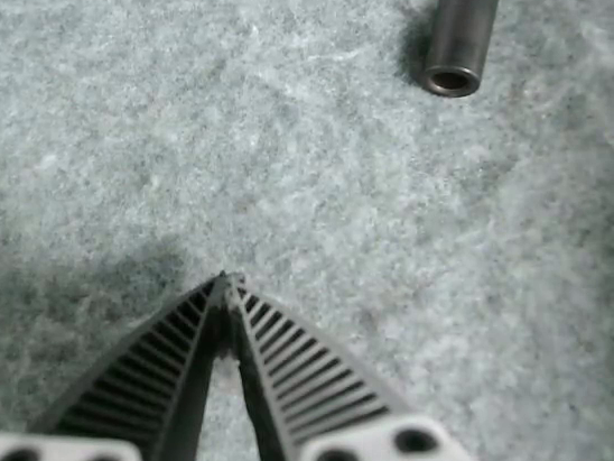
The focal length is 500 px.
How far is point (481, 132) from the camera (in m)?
0.158
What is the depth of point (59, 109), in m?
0.162
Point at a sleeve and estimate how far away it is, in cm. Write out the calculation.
Position in the image: (457, 36)
Opposite edges: (432, 28), (489, 41)
Apparent size = √((489 − 432)² + (41 − 28)²) = 58 px
True size ≈ 1.7 cm
Distance = focal length × true size / apparent size = 500 × 1.7 / 58 = 14.7 cm
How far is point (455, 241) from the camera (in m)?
0.151
